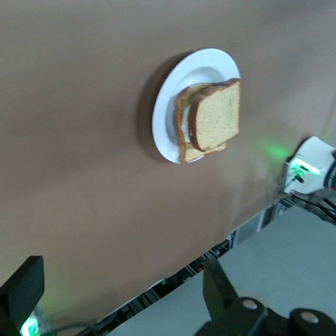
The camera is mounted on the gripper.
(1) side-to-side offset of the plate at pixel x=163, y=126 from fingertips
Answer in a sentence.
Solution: In the left-right direction, the plate at pixel x=163, y=126 is displaced from the claw by 0.050m to the right.
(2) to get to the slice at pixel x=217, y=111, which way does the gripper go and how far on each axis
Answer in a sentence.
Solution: The move that takes the tool tip to the slice at pixel x=217, y=111, in its own frame, is 0.146m to the right, 0.140m up and 0.336m forward.
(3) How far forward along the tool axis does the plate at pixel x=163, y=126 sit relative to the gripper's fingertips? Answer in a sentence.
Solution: The forward distance from the fingertips along the gripper's pointing direction to the plate at pixel x=163, y=126 is 0.331m.
